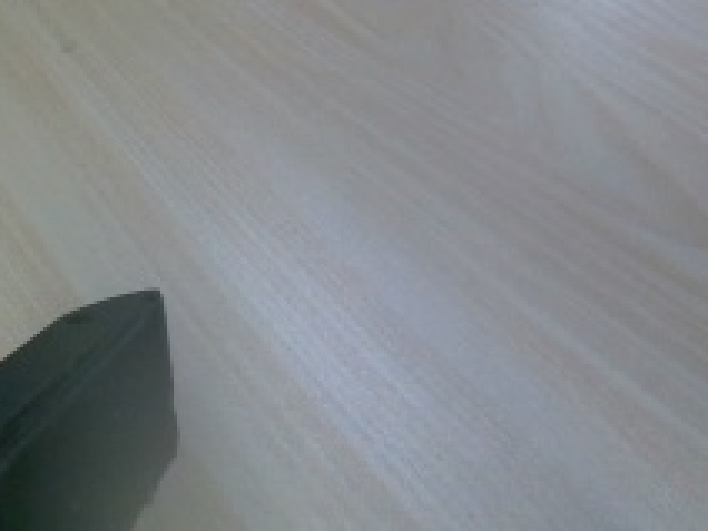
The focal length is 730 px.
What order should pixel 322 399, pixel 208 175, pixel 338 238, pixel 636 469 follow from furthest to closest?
pixel 208 175 → pixel 338 238 → pixel 322 399 → pixel 636 469

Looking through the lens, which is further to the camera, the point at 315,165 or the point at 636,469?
the point at 315,165

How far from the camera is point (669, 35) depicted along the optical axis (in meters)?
0.227

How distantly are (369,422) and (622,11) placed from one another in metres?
0.165

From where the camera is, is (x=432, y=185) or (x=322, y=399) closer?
(x=322, y=399)

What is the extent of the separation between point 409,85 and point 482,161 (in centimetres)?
4.0

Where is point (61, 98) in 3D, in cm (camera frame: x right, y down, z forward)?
(-9.4, -5.4, 24.8)

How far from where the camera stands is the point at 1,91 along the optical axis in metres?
0.254

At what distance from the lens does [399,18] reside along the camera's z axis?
0.250 m

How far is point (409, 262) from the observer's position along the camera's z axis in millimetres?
191

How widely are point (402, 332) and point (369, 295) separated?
14 millimetres

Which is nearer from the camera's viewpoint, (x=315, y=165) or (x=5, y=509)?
(x=5, y=509)

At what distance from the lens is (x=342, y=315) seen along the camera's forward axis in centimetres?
18.5

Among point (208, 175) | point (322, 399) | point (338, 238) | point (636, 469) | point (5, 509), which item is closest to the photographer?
point (5, 509)

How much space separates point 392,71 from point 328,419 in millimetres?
119

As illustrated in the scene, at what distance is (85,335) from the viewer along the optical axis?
0.084 meters

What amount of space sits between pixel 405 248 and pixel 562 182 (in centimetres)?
4.9

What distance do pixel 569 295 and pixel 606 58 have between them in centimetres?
9.2

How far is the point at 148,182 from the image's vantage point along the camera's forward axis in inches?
8.70

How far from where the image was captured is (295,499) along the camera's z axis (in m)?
0.160

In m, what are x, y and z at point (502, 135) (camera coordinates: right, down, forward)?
(0.044, -0.039, 0.212)

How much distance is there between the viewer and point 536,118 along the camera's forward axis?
21.4 cm

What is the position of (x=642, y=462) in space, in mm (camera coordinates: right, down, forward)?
(63, 43, 151)
